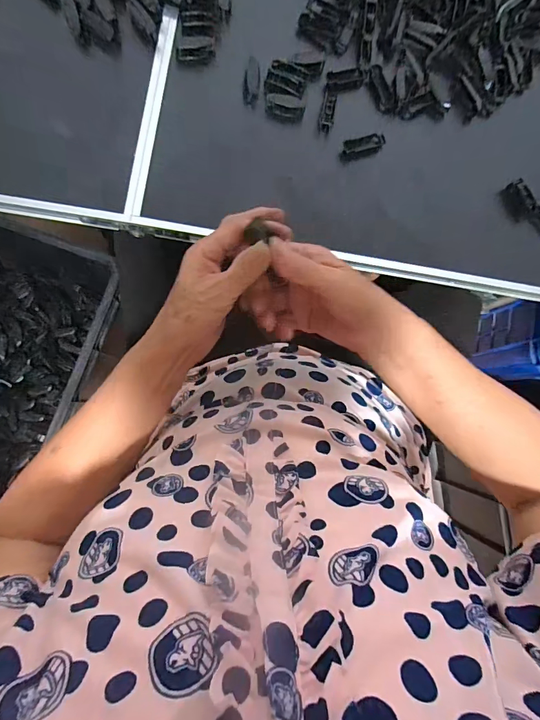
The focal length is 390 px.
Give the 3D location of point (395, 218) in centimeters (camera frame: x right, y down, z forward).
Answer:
(16.2, -18.3, 50.0)

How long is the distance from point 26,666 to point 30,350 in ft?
2.784

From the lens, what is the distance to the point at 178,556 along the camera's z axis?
0.692 ft

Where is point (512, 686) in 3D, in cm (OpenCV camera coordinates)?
(11.5, 15.5, 18.4)

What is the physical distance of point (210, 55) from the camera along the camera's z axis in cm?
48.4

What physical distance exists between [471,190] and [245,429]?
0.437 meters

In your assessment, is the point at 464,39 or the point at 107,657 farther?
the point at 464,39

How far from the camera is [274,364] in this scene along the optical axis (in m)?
0.383

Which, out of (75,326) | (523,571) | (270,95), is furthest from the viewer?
(75,326)

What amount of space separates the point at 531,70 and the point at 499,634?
0.640 m

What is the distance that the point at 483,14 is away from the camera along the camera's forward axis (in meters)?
0.491

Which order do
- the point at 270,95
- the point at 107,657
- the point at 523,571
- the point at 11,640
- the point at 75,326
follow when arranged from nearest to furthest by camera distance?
the point at 107,657 < the point at 11,640 < the point at 523,571 < the point at 270,95 < the point at 75,326

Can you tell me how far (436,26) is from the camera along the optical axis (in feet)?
1.621

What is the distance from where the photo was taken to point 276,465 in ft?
0.913

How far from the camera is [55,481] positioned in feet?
0.991

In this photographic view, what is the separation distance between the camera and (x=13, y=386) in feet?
2.880

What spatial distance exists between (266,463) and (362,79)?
1.629 ft

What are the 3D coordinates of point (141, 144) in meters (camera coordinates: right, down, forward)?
(-0.153, -0.256, 0.460)

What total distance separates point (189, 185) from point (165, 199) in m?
0.035

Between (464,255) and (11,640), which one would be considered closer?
(11,640)

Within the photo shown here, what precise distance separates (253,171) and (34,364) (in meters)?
0.702

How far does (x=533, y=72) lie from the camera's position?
513mm

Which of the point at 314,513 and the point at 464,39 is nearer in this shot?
the point at 314,513
